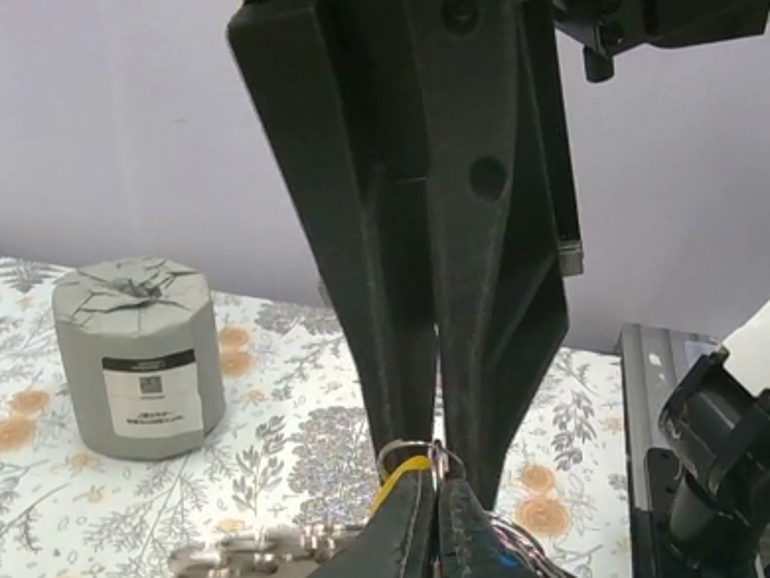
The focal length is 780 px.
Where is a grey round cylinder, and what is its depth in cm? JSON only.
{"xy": [135, 326], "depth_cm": 51.2}
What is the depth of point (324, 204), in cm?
17.3
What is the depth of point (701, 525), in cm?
50.8
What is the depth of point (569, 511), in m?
0.57
